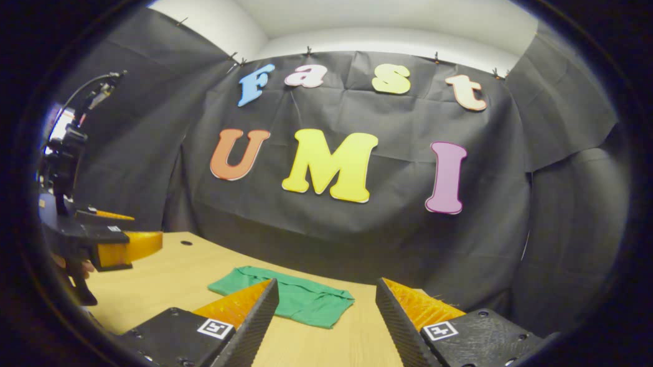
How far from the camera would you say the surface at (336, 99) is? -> It's about 0.884 meters away.
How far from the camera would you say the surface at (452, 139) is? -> It's about 0.692 meters away.
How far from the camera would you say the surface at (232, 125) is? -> It's about 0.965 meters away.
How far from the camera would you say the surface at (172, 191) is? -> It's about 0.831 meters away.
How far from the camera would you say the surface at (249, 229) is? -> It's about 0.766 meters away.
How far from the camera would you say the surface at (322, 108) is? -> It's about 0.876 meters away.
